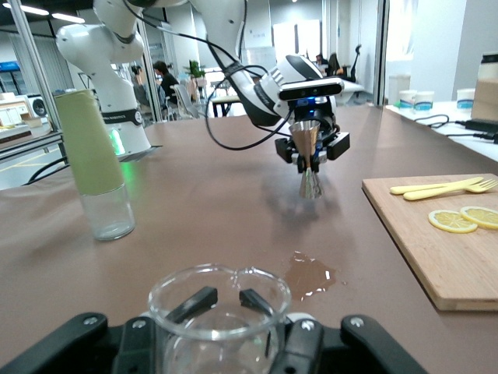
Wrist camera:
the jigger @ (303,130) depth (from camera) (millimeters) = 417
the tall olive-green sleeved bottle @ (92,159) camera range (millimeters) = 448
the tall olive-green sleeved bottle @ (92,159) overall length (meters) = 0.233
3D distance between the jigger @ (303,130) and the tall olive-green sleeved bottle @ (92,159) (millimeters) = 315
